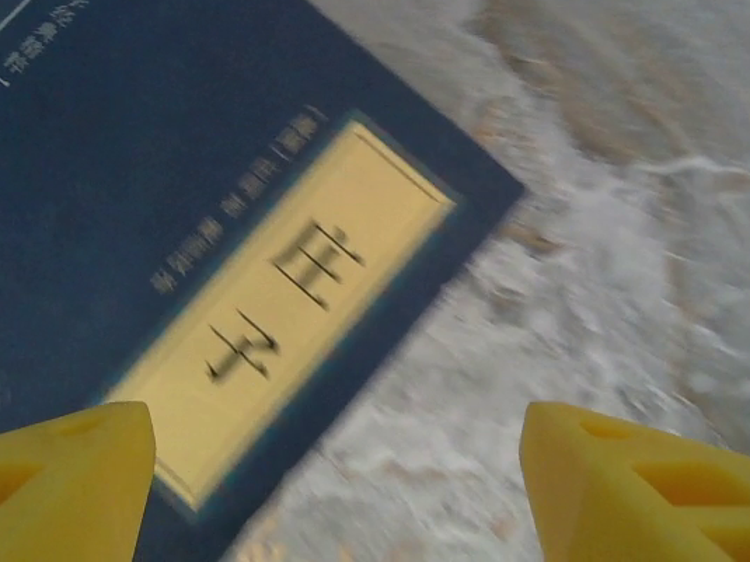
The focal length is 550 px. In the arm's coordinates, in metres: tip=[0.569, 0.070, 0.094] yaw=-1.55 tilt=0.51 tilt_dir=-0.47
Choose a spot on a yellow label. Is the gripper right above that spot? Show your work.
Yellow label: at (281, 303)
Spot straight below the gripper: (294, 372)
Error right in the picture ~ -0.003 m
Error up in the picture ~ 0.017 m
Picture right, in the arm's axes = (cos(yaw), sin(yaw)) = (cos(-1.55), sin(-1.55)) = (0.021, -1.000)
Picture up, in the arm's axes = (-sin(yaw), cos(yaw)) = (1.000, 0.021)
Move = error right * picture right + error up * picture up = -0.003 * (0.021, -1.000) + 0.017 * (1.000, 0.021) = (0.017, 0.003) m
Goal = tip + move = (0.569, 0.070) + (0.017, 0.003) = (0.586, 0.073) m
Length of the move = sqrt(0.017**2 + 0.003**2) = 0.017 m
Lined up (within 0.02 m)? 0.017 < 0.02, so yes
